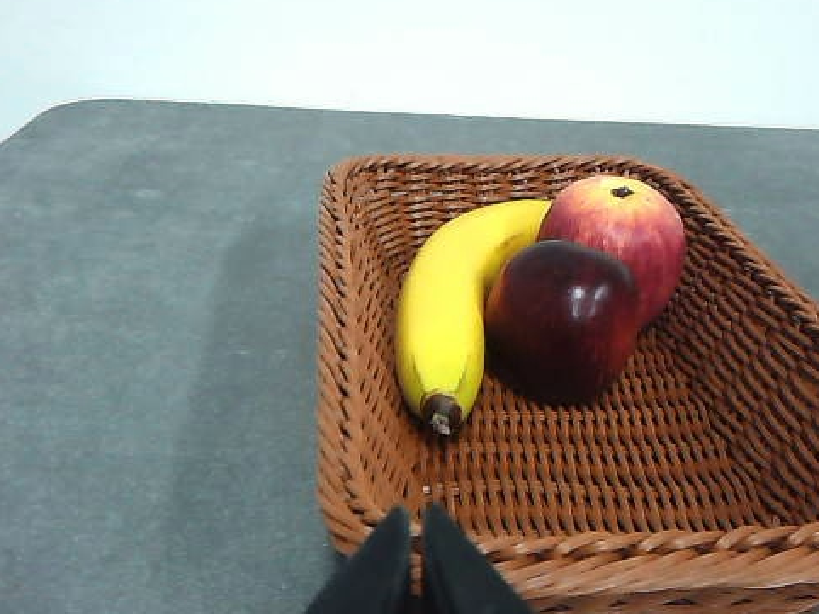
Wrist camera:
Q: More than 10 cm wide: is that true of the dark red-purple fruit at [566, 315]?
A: No
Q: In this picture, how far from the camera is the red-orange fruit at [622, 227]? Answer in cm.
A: 33.7 cm
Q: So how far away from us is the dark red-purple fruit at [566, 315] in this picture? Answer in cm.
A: 29.8 cm
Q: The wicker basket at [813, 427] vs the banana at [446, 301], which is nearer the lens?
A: The wicker basket
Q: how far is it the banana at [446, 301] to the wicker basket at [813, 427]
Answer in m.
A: 0.144 m
